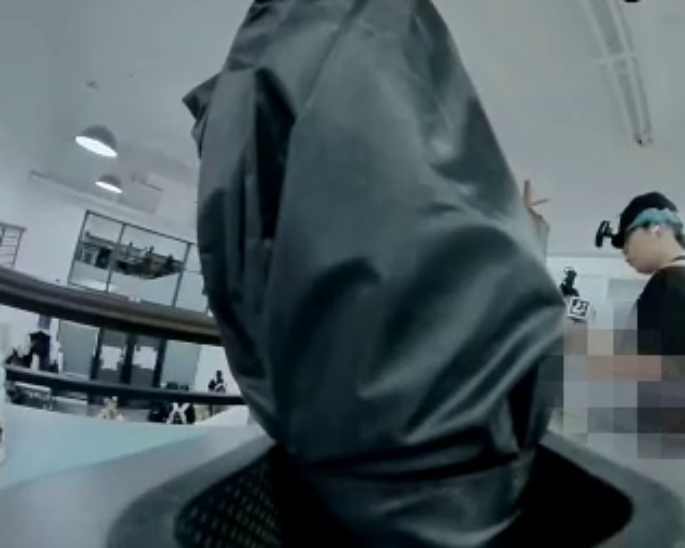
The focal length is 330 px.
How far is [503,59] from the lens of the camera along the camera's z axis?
2.45m

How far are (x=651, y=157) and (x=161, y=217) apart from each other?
7637 mm

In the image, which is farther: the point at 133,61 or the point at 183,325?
the point at 133,61

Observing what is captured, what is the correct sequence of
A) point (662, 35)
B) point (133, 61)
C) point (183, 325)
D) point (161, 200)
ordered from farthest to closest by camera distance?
point (161, 200), point (133, 61), point (662, 35), point (183, 325)

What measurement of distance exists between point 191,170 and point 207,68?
284.5cm

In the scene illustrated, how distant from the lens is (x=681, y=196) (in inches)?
82.44

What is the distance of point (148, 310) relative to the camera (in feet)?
2.63

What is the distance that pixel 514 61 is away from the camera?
2.42 metres

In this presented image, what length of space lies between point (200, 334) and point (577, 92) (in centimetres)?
366.7

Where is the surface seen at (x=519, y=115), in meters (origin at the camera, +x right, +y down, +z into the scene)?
(1.963, -1.837, 3.147)

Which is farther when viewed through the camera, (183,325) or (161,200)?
(161,200)

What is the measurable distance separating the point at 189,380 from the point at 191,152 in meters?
5.29

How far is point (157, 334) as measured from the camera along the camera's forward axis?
2.619 ft

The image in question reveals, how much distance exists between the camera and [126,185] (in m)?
5.68

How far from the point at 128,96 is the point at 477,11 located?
471.8 centimetres

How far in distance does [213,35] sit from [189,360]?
7030 mm

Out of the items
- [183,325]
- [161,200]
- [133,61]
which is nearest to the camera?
[183,325]

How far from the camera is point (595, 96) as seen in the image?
7.836 feet

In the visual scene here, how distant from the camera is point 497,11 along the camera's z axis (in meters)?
2.00

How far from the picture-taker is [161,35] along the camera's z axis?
301.5 centimetres

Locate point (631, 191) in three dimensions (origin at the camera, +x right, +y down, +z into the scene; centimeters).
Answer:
(296.9, -86.7, 252.6)

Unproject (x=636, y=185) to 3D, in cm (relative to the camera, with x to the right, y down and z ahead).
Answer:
(301.0, -93.7, 249.2)
